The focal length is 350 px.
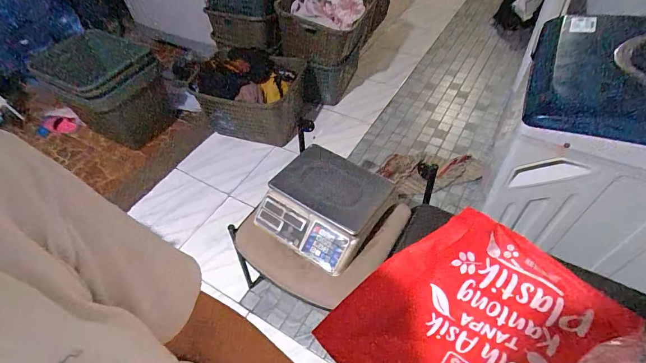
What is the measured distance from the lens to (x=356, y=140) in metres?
2.07

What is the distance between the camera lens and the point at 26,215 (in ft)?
0.63

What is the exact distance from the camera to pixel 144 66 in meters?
2.16

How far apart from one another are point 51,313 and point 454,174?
5.481ft

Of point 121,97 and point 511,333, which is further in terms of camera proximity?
point 121,97

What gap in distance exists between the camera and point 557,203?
730mm

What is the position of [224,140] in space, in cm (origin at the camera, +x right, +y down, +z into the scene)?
(-59.8, -25.1, 211.6)

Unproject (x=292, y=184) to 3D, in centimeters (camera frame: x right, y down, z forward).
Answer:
(-9.3, 0.9, 105.5)

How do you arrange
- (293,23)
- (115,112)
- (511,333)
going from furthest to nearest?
(115,112), (293,23), (511,333)

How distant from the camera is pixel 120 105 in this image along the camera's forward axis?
2175 mm

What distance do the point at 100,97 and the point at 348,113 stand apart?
151.8 centimetres

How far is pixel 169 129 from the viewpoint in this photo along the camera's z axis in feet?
7.17

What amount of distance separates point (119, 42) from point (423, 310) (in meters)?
2.38

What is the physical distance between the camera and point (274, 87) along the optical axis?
2066 mm

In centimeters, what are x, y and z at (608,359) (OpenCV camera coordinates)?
(30.6, 19.1, 37.2)

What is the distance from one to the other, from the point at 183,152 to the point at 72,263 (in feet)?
6.85

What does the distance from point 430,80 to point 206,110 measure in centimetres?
148.6

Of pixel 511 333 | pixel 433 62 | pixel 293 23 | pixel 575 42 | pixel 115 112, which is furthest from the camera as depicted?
pixel 433 62

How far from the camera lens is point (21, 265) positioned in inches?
7.17

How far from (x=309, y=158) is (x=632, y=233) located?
814 millimetres

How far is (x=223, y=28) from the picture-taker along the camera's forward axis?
2240mm

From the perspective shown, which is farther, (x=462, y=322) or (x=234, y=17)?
(x=234, y=17)

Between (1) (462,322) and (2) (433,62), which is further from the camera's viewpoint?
(2) (433,62)
